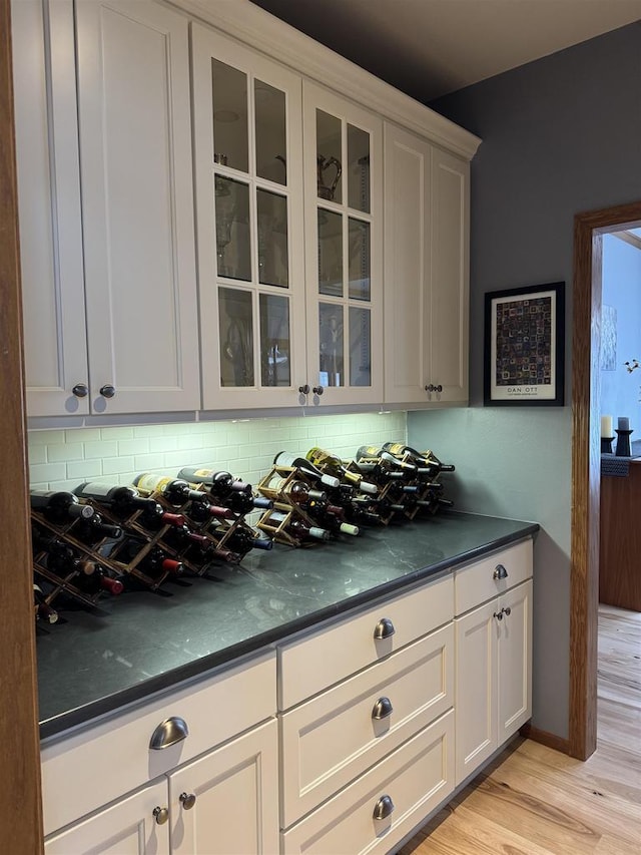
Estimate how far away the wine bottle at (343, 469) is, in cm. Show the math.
Opposite edges: (307, 452), (377, 490)
True span ≈ 30.1 cm
Span in the image = √((377 - 307)² + (490 - 452)²) = 80 px
Focal length ≈ 590 px
Distance = focal length · true span / span in the image = 590 · 30.1 / 80 = 222.0 cm
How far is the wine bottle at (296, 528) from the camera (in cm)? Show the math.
Opposite edges: (271, 512), (327, 540)
True span ≈ 21.7 cm
Span in the image = √((327 - 271)² + (540 - 512)²) = 63 px
Distance = focal length · true span / span in the image = 590 · 21.7 / 63 = 203.2 cm
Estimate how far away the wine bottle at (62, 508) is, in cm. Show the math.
Opposite edges: (30, 508), (94, 509)
True span ≈ 15.1 cm
Span in the image = √((94 - 30)² + (509 - 508)²) = 64 px
Distance = focal length · true span / span in the image = 590 · 15.1 / 64 = 139.2 cm
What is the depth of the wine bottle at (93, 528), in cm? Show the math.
Opposite edges: (70, 532), (122, 532)
True span ≈ 12.4 cm
Span in the image = 122 - 70 = 52 px
Distance = focal length · true span / span in the image = 590 · 12.4 / 52 = 140.7 cm
